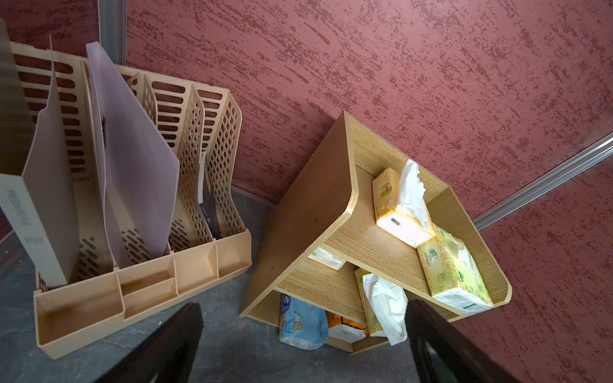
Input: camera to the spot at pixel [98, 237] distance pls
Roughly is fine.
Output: Looks like 43 centimeters.
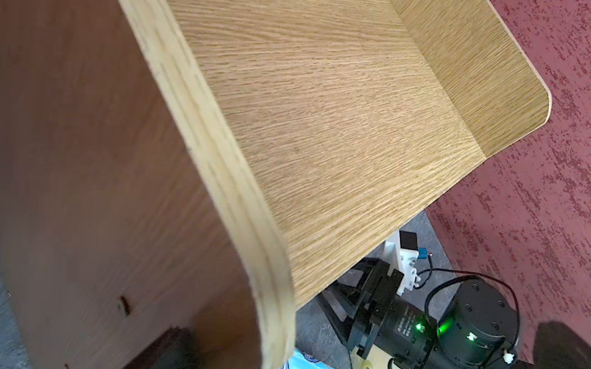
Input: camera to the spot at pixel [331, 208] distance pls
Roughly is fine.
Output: Looks like 20 centimeters.
